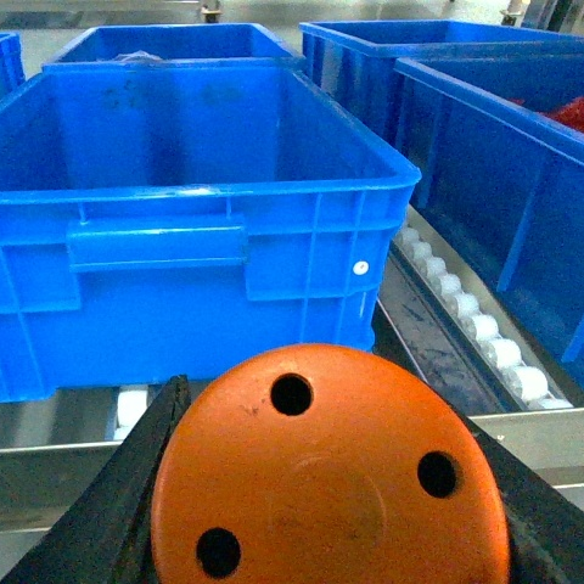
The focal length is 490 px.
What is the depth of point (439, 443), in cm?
6.5
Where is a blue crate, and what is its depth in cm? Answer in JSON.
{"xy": [351, 55], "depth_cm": 75.9}
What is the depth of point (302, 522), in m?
0.062
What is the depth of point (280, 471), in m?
0.064
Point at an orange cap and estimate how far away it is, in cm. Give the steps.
Pixel: (318, 465)
Endpoints: (161, 464), (487, 464)
Apparent span = 487 - 161 = 326 px
Actual span ≈ 4.5 cm
Distance = focal length × actual span / apparent span = 490 × 4.5 / 326 = 6.8 cm
